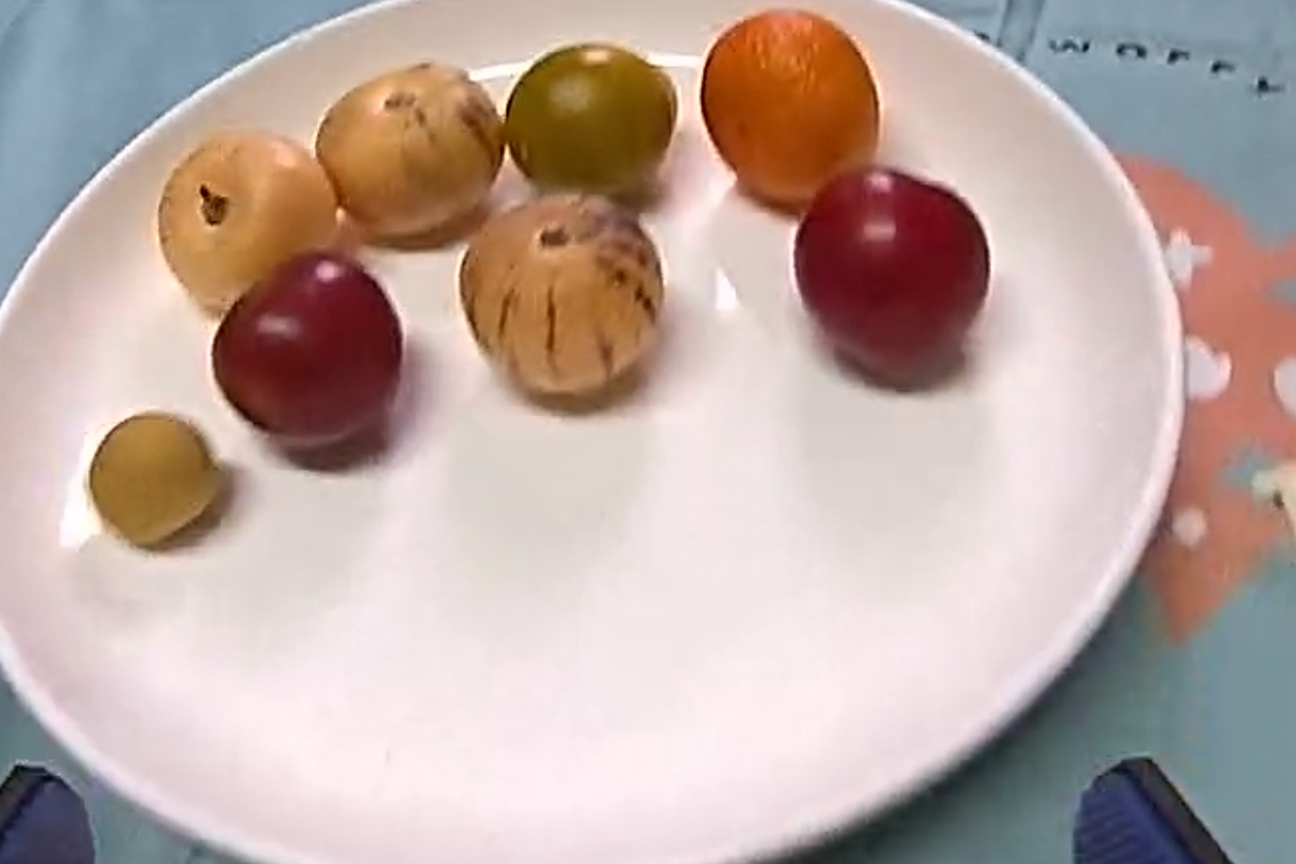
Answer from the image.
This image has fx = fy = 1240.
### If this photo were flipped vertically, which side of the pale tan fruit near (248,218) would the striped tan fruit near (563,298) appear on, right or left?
right

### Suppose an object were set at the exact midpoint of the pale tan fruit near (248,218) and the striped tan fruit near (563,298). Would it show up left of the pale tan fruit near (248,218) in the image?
no

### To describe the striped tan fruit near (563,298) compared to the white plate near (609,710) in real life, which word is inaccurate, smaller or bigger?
bigger

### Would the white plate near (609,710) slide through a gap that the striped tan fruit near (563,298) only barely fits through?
no

